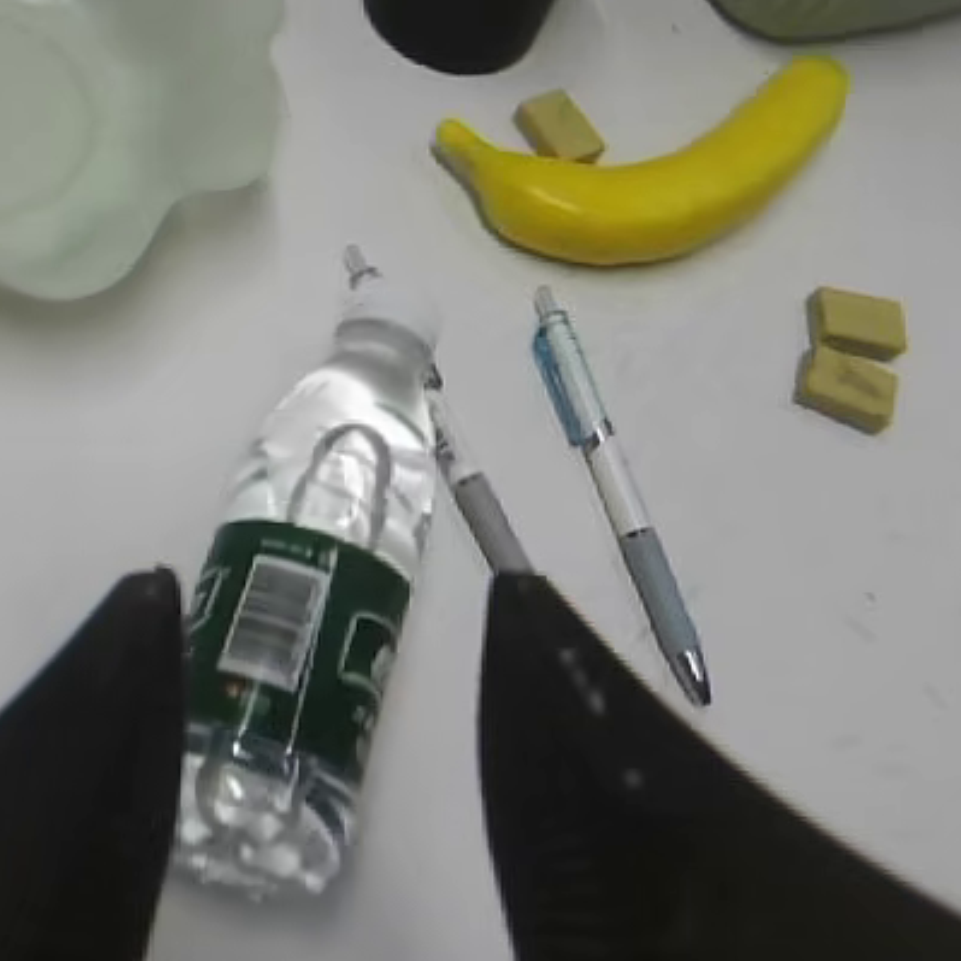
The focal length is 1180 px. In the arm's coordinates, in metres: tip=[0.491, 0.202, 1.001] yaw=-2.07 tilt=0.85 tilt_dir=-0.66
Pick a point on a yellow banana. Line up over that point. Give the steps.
Yellow banana: at (646, 213)
Spot straight below the gripper: (159, 835)
Offset right in the picture: about 0.156 m
Offset up in the picture: about 0.203 m
Picture right, in the arm's axes = (cos(yaw), sin(yaw)) = (cos(-2.07), sin(-2.07)) = (-0.479, -0.878)
Picture up, in the arm's axes = (-sin(yaw), cos(yaw)) = (0.878, -0.479)
Move = offset right * picture right + offset up * picture up = 0.156 * (-0.479, -0.878) + 0.203 * (0.878, -0.479) = (0.104, -0.234) m
New position = tip + move = (0.491, 0.202) + (0.104, -0.234) = (0.595, -0.032) m
Distance to move = sqrt(0.104^2 + (-0.234)^2) = 0.256 m
Lined up before the move (within 0.02 m)? 0.256 >= 0.02, so no
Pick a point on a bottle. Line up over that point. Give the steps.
Bottle: at (314, 562)
Spot straight below the gripper: (159, 835)
Offset right in the picture: about 0.032 m
Offset up in the picture: about 0.062 m
Picture right, in the arm's axes = (cos(yaw), sin(yaw)) = (cos(-2.07), sin(-2.07)) = (-0.479, -0.878)
Picture up, in the arm's axes = (-sin(yaw), cos(yaw)) = (0.878, -0.479)
Move = offset right * picture right + offset up * picture up = 0.032 * (-0.479, -0.878) + 0.062 * (0.878, -0.479) = (0.039, -0.058) m
New position = tip + move = (0.491, 0.202) + (0.039, -0.058) = (0.530, 0.144) m
Distance to move = sqrt(0.039^2 + (-0.058)^2) = 0.070 m
Lined up before the move (within 0.02 m)? 0.070 >= 0.02, so no
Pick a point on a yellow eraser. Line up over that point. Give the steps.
Yellow eraser: at (861, 323)
Spot straight below the gripper: (159, 835)
Offset right in the picture: about 0.242 m
Offset up in the picture: about 0.176 m
Picture right, in the arm's axes = (cos(yaw), sin(yaw)) = (cos(-2.07), sin(-2.07)) = (-0.479, -0.878)
Picture up, in the arm's axes = (-sin(yaw), cos(yaw)) = (0.878, -0.479)
Move = offset right * picture right + offset up * picture up = 0.242 * (-0.479, -0.878) + 0.176 * (0.878, -0.479) = (0.039, -0.297) m
New position = tip + move = (0.491, 0.202) + (0.039, -0.297) = (0.530, -0.095) m
Distance to move = sqrt(0.039^2 + (-0.297)^2) = 0.300 m
Lined up before the move (within 0.02 m)? 0.300 >= 0.02, so no
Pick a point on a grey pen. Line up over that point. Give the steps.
Grey pen: at (559, 357)
Spot straight below the gripper: (159, 835)
Offset right in the picture: about 0.128 m
Offset up in the picture: about 0.154 m
Picture right, in the arm's axes = (cos(yaw), sin(yaw)) = (cos(-2.07), sin(-2.07)) = (-0.479, -0.878)
Picture up, in the arm's axes = (-sin(yaw), cos(yaw)) = (0.878, -0.479)
Move = offset right * picture right + offset up * picture up = 0.128 * (-0.479, -0.878) + 0.154 * (0.878, -0.479) = (0.074, -0.186) m
New position = tip + move = (0.491, 0.202) + (0.074, -0.186) = (0.565, 0.016) m
Distance to move = sqrt(0.074^2 + (-0.186)^2) = 0.200 m
Lined up before the move (within 0.02 m)? 0.200 >= 0.02, so no
